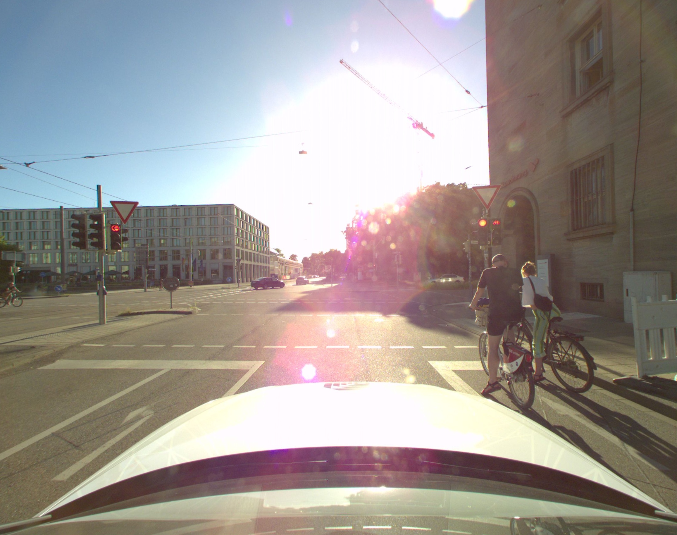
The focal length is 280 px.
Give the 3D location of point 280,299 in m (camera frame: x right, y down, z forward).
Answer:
(-3.74, 2.08, 18.35)

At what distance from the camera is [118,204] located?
933 centimetres

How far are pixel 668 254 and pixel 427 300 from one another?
10718mm

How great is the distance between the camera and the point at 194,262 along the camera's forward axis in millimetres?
76936

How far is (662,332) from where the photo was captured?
361 cm

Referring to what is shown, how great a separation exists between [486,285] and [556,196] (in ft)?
28.7

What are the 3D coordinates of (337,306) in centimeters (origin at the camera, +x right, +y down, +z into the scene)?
(-5, 198, 1426)

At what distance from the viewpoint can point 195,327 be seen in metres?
8.75

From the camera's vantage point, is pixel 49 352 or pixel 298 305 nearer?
pixel 49 352

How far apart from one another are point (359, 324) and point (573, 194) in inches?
319

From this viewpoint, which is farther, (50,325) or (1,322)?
(1,322)

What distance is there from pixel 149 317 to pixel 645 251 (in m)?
15.1

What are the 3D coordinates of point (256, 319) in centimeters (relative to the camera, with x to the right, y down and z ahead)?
(-291, 185, 1010)

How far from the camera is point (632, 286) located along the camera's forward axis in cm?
692

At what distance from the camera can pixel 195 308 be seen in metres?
13.6

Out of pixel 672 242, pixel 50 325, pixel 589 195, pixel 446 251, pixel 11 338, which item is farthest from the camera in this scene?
pixel 446 251

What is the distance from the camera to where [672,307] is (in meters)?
3.63

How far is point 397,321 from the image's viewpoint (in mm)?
9561

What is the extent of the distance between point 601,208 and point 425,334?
20.6 ft

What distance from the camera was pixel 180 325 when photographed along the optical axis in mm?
9150

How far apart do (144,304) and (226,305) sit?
6363mm

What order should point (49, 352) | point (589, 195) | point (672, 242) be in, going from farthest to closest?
point (589, 195), point (672, 242), point (49, 352)
